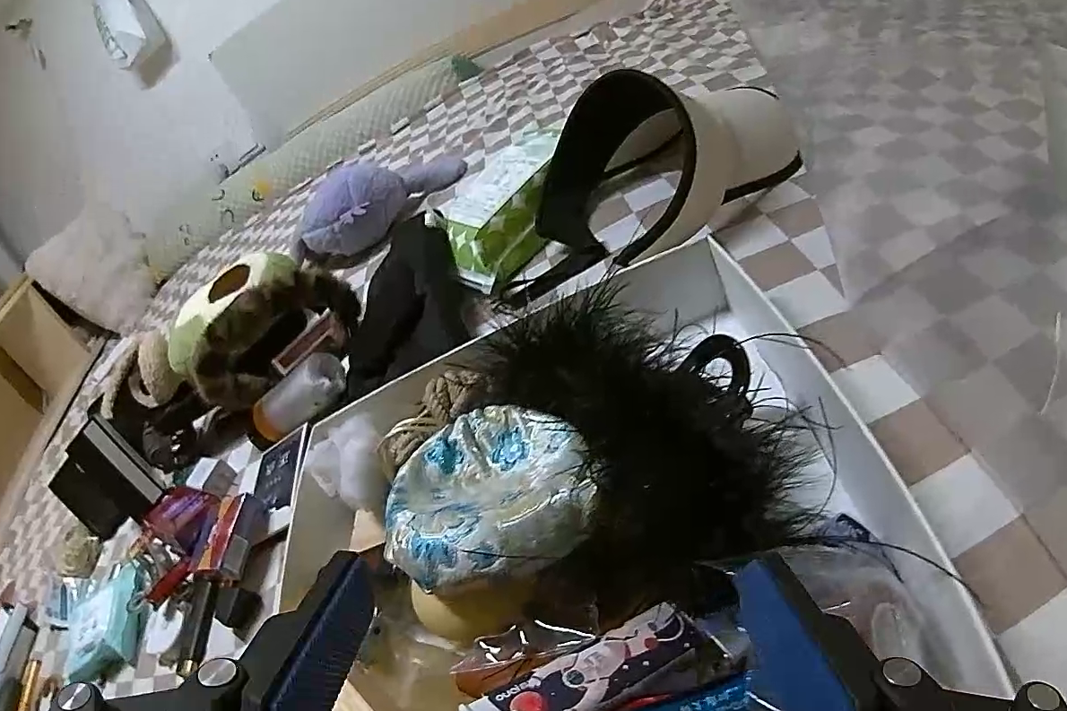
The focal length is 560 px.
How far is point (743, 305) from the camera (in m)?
0.270
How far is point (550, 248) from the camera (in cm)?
43.9
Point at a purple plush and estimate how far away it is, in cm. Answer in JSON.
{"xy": [368, 200], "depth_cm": 55.0}
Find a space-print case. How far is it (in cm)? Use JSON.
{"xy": [601, 671], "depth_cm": 15.8}
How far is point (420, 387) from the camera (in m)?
0.314
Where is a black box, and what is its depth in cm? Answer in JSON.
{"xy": [103, 469], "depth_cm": 40.9}
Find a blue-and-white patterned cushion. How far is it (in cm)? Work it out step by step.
Pixel: (489, 496)
Edges: (384, 520), (596, 471)
Apparent span = √((596 - 384)² + (520 - 471)²) = 218 px
Actual span ≈ 8.2 cm
Distance = focal length × actual span / apparent span = 560 × 8.2 / 218 = 21.1 cm
